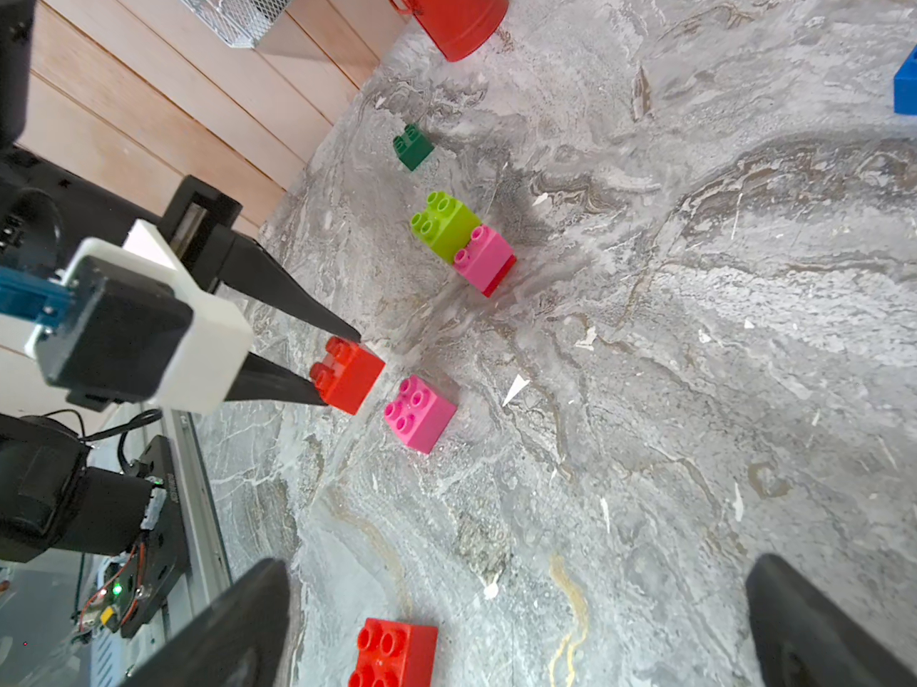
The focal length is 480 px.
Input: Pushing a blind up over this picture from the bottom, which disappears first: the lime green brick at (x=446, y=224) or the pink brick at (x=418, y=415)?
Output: The pink brick
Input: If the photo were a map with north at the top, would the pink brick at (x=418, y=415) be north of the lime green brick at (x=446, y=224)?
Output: No
